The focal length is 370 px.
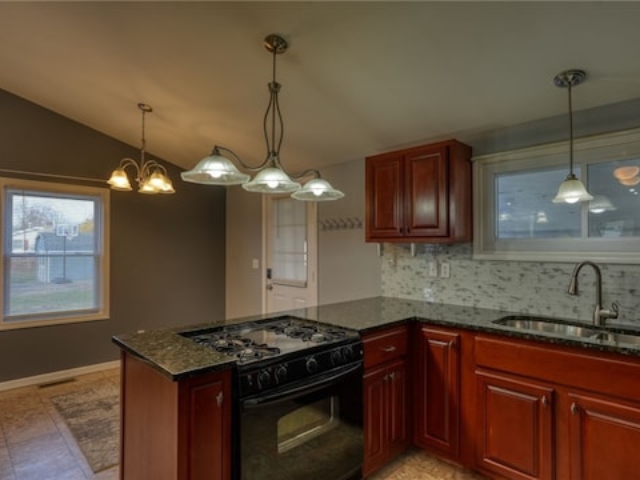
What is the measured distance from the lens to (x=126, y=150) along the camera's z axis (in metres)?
4.27

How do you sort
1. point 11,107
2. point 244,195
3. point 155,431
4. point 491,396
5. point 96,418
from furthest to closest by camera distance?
point 244,195 → point 11,107 → point 96,418 → point 491,396 → point 155,431

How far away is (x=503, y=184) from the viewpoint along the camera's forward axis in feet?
9.26

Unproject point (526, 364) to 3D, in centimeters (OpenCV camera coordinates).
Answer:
(108, 65, 202)

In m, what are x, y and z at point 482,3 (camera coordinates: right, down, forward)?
(0.71, -1.05, 1.69)

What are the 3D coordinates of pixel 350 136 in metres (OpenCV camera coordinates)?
(0.25, -0.88, 3.17)

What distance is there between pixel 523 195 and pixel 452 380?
1413 millimetres

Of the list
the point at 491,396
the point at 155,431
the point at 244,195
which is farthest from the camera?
the point at 244,195

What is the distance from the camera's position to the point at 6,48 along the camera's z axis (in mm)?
2699

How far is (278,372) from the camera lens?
1.62 metres

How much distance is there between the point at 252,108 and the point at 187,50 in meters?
0.70

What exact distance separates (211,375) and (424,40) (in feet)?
6.23

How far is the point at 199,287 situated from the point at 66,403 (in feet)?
6.63

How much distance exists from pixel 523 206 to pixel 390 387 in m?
1.59

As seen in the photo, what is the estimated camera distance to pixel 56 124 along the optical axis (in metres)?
3.77

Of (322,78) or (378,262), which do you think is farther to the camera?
(378,262)

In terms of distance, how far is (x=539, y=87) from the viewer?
2.21m

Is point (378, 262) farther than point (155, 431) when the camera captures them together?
Yes

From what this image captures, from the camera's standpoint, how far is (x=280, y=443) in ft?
5.52

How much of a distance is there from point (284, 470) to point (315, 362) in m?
0.49

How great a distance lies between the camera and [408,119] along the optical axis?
108 inches

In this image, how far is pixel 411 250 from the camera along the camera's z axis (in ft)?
10.4

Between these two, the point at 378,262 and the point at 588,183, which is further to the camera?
the point at 378,262
